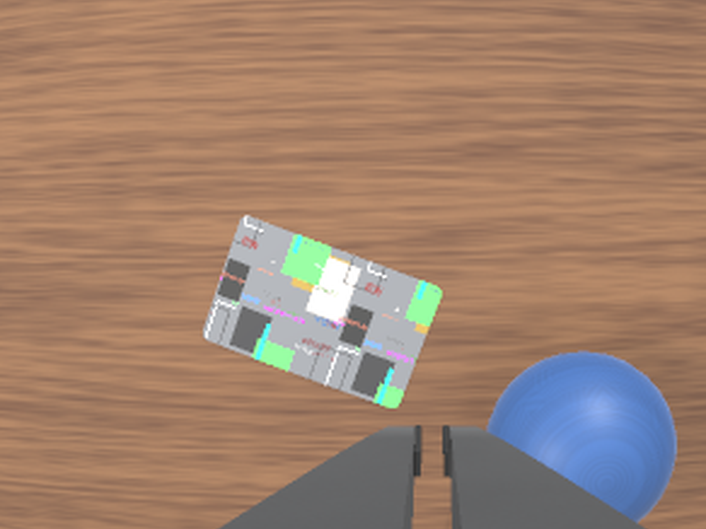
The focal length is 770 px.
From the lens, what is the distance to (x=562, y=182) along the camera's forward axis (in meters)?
0.30

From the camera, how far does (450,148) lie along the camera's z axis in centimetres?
29.8

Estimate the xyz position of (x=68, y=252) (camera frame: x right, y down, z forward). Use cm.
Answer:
(-12.1, -0.5, 31.0)

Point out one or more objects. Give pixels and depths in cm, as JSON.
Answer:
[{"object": "ball", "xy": [593, 428], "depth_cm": 24.0}, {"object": "card", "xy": [320, 312], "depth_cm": 30.7}]

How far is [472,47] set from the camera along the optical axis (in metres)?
0.29

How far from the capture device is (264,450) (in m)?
0.32

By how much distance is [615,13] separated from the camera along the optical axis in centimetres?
28.8

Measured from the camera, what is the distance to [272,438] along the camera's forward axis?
0.32 metres

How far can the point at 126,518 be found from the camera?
0.32 meters

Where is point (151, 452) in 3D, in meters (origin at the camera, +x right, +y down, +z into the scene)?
(-0.089, 0.082, 0.319)

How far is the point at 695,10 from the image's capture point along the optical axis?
0.29 metres
